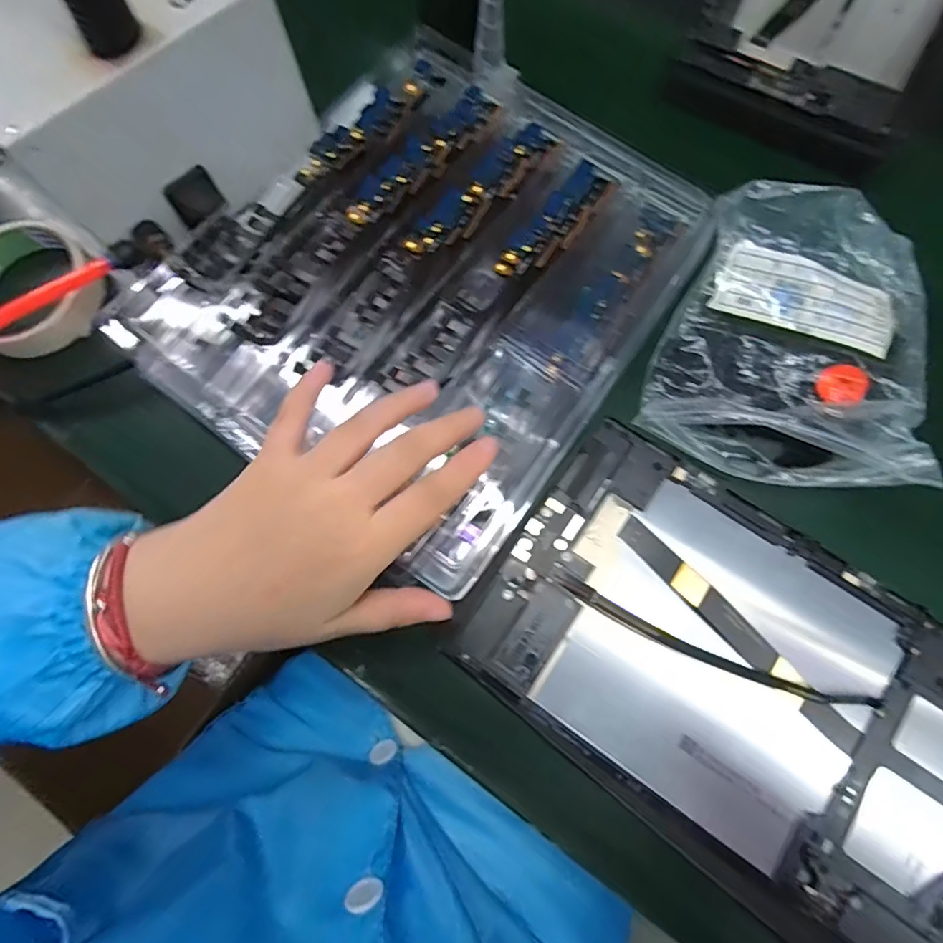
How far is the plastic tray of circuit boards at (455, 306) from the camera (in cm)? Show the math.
Opposite edges: (517, 80), (241, 455)
Actual size ≈ 26.1 cm
Apparent size = √((517 − 241)² + (455 − 80)²) = 466 px
Focal length ≈ 530 px
Distance = focal length × actual size / apparent size = 530 × 26.1 / 466 = 29.7 cm
